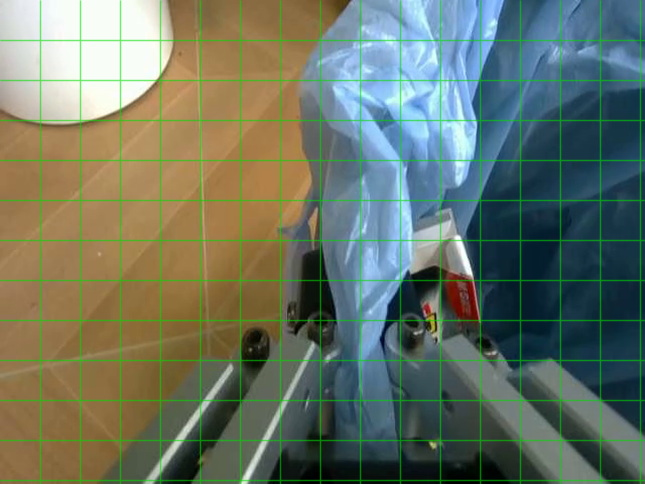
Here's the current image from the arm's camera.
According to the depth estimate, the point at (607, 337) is 18 centimetres from the camera.
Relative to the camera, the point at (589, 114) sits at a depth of 16 centimetres.
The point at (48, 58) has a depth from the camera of 49 centimetres.
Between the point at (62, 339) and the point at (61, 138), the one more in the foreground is the point at (62, 339).
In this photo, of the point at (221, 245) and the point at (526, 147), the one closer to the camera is the point at (526, 147).
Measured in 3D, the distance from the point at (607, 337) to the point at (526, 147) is 9 centimetres.
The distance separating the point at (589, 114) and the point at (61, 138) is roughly 71 centimetres.
